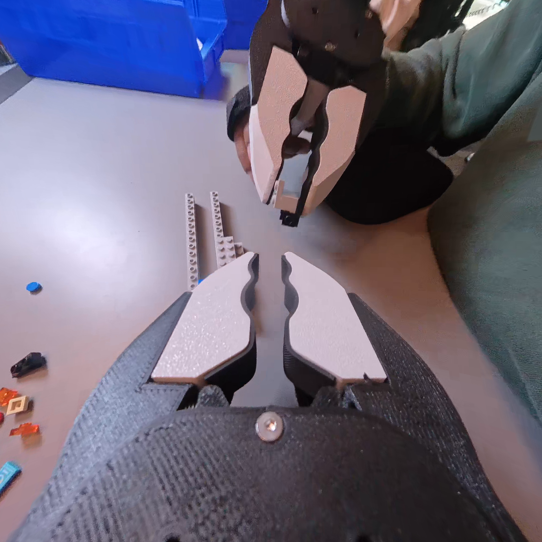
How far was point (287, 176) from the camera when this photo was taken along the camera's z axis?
28.1 centimetres

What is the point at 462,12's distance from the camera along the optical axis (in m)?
1.399

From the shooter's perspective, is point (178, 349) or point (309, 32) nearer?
point (178, 349)

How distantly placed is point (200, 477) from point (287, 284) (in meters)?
0.071

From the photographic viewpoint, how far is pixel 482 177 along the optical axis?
211mm

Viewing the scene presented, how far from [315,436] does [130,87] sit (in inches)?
19.72

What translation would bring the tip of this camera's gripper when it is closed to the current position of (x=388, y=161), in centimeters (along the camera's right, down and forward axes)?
(14.6, -12.7, 13.9)

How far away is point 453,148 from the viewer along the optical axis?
0.317 m

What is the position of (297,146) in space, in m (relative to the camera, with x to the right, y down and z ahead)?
(0.024, -0.111, 0.203)

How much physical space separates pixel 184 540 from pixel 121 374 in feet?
0.137

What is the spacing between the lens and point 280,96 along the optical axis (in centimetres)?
13.9

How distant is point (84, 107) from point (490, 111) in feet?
1.687

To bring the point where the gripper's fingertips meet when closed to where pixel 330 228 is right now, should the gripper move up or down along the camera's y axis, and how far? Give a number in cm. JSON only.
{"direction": "up", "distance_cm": 3.7}

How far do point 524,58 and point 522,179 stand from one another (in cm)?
14.5

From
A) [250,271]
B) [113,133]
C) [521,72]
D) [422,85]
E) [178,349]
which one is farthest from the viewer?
[113,133]

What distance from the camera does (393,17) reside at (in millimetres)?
669

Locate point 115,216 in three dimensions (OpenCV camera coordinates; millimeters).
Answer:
(-153, -53, 223)

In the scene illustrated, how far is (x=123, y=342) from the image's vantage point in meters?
0.164

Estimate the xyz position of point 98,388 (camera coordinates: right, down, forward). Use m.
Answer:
(-0.046, 0.031, 0.060)

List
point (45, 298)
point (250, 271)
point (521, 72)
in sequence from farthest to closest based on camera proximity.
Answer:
point (521, 72) → point (45, 298) → point (250, 271)

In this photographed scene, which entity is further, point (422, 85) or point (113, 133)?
point (113, 133)

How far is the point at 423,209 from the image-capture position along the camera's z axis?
0.896 feet

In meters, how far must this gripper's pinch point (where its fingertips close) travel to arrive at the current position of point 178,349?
0.085

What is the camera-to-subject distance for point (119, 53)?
1.043 ft

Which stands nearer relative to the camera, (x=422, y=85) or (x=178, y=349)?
(x=178, y=349)

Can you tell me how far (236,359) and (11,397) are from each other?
0.560 feet

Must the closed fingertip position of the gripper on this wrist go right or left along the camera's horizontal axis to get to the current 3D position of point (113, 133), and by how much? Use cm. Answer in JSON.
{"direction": "left", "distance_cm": 20.5}
